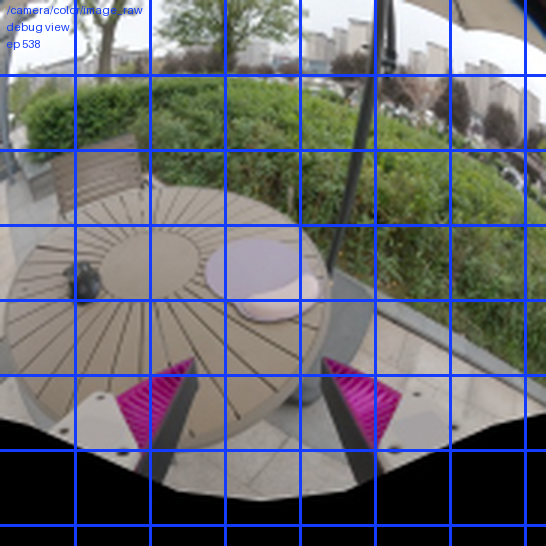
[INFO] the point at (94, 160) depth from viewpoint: 98 cm
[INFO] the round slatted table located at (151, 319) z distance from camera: 44 cm
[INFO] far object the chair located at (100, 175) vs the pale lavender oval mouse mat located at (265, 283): the chair
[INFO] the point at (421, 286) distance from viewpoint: 153 cm
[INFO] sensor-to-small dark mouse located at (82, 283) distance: 42 cm
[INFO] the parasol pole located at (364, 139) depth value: 86 cm
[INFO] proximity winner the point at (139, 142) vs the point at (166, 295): the point at (166, 295)
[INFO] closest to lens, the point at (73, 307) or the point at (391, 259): the point at (73, 307)
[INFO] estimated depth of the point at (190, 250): 60 cm
